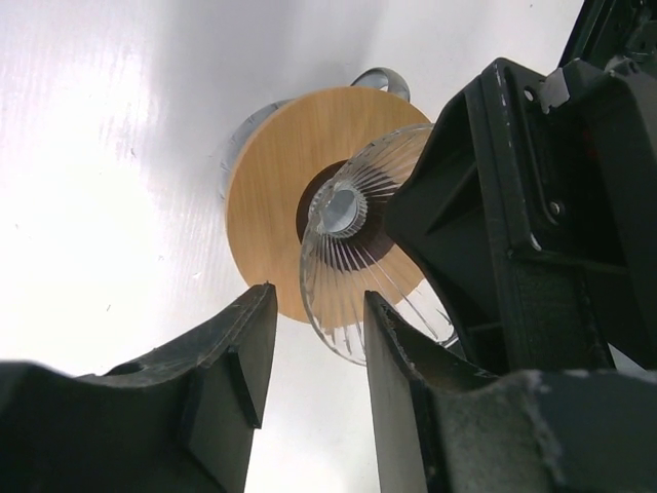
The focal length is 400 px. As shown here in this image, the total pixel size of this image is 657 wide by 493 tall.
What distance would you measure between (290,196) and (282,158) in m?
0.017

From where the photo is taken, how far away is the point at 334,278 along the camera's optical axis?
204 millimetres

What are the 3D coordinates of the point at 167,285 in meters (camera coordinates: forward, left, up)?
(0.283, 0.117, -0.024)

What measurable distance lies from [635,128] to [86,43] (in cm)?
25.9

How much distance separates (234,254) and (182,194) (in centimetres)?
10.8

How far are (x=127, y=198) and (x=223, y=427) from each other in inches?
8.54

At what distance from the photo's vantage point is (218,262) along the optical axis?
29.1cm

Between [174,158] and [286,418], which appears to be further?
[286,418]

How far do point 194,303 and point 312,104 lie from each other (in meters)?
0.185

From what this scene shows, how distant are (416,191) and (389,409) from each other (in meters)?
0.089

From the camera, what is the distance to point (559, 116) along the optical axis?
9.4cm

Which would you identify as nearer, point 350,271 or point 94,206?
point 350,271

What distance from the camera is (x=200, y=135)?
25.7 cm

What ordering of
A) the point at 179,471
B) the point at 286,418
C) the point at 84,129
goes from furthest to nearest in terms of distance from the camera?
the point at 286,418 → the point at 84,129 → the point at 179,471

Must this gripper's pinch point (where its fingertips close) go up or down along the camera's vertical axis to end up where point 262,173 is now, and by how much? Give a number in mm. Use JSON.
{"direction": "up", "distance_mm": 49}

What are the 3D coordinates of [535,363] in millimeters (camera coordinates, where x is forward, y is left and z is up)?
(79, -40, -22)

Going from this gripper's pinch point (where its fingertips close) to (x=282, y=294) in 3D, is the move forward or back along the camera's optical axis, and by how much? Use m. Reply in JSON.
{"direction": "forward", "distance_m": 0.048}

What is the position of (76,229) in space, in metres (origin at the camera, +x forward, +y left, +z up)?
(0.250, 0.161, 0.013)

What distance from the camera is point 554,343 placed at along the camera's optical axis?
0.082m

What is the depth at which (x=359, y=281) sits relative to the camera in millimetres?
210

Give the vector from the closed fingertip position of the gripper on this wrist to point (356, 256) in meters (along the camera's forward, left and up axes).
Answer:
(0.061, -0.017, 0.013)

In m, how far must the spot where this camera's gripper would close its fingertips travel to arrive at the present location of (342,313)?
0.059

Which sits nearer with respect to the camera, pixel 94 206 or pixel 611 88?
pixel 611 88

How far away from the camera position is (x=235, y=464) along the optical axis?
9.0 centimetres

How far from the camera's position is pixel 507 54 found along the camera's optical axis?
31.6 centimetres

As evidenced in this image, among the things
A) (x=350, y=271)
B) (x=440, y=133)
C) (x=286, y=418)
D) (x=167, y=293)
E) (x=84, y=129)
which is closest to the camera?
(x=440, y=133)

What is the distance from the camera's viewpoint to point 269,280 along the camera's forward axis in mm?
192
